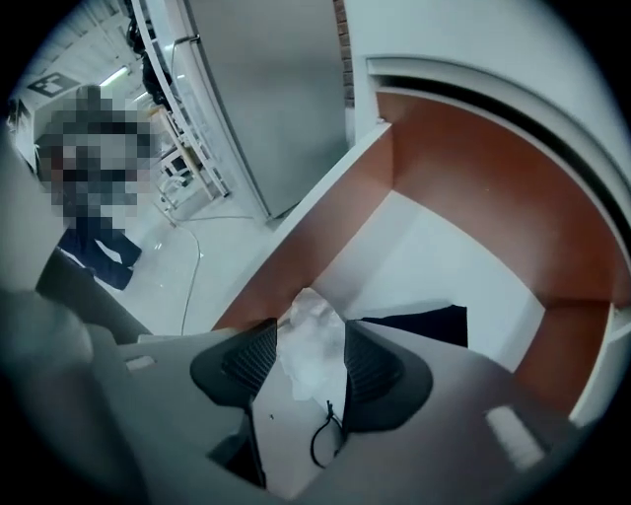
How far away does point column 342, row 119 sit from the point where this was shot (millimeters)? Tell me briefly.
Looks like 528 mm.
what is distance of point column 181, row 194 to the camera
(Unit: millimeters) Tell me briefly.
Roughly 1059 mm from the viewpoint.
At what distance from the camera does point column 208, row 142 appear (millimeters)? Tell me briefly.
That's 458 mm.
